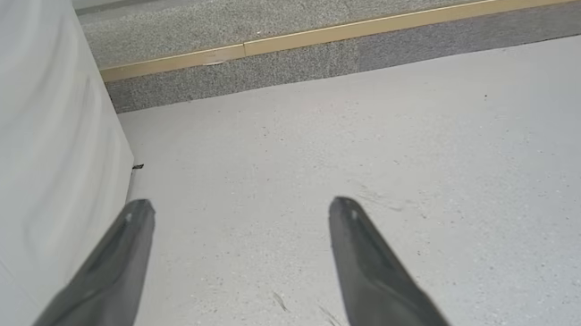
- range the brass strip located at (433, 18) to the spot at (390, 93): 188 mm
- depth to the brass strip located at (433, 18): 946 mm
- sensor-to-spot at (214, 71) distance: 938 mm
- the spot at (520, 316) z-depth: 556 mm
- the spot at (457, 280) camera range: 600 mm
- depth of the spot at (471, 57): 994 mm
